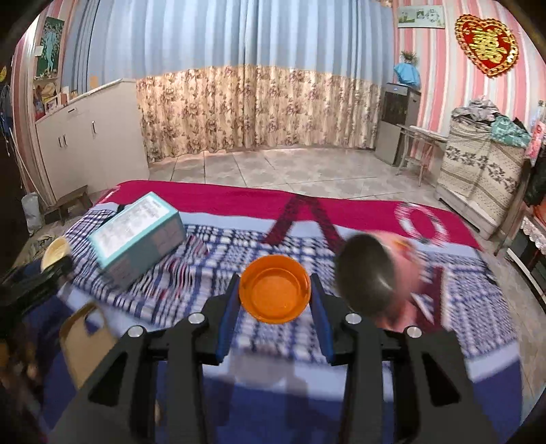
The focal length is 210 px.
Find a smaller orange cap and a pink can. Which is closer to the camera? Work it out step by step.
Smaller orange cap: at (275, 289), depth ≈ 10.9 cm
Pink can: at (379, 277), depth ≈ 16.9 cm
Compare the depths: 10.9 < 16.9
Answer: smaller orange cap
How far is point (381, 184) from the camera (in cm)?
167.2
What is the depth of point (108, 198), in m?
0.326
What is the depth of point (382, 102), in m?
2.094
